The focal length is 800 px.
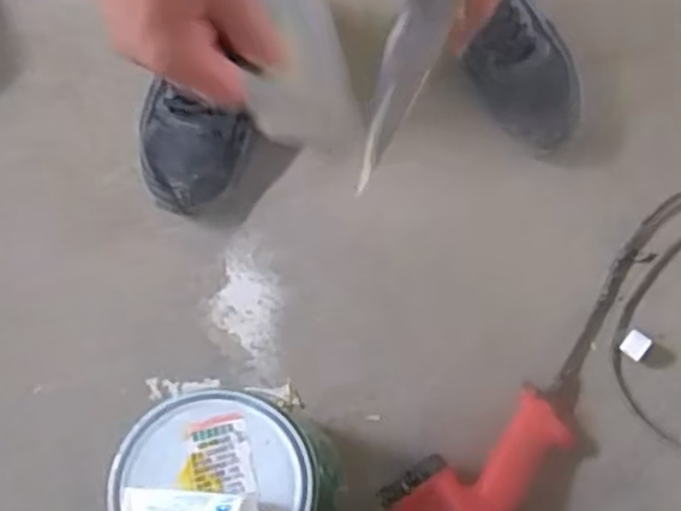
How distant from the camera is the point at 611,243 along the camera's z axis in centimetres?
80.6

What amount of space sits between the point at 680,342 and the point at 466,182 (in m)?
0.281

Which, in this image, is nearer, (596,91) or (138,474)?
(138,474)

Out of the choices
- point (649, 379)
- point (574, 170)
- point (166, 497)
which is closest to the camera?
point (166, 497)

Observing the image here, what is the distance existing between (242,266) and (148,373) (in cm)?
14.3

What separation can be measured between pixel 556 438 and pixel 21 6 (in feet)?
2.444

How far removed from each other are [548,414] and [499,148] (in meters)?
0.291

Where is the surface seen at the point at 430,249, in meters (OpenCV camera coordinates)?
(0.097, -0.005, 0.842)

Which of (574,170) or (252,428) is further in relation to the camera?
(574,170)

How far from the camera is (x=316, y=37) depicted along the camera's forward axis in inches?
19.34

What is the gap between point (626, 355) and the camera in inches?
30.07

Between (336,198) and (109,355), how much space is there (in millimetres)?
280

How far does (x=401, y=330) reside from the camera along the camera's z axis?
2.693ft

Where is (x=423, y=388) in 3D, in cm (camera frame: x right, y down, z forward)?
(8.5, 13.5, 79.4)

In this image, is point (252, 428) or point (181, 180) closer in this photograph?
point (252, 428)

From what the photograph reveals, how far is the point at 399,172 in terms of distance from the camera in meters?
0.861

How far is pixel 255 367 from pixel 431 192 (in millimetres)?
258

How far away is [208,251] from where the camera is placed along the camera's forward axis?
0.867m

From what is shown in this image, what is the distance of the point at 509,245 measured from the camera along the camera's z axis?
83.0 cm

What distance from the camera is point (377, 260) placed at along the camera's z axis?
33.28 inches

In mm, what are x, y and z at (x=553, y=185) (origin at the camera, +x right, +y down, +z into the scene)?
(228, -74, 838)

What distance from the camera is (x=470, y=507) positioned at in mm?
680

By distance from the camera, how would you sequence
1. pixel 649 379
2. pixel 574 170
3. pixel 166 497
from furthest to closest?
pixel 574 170
pixel 649 379
pixel 166 497
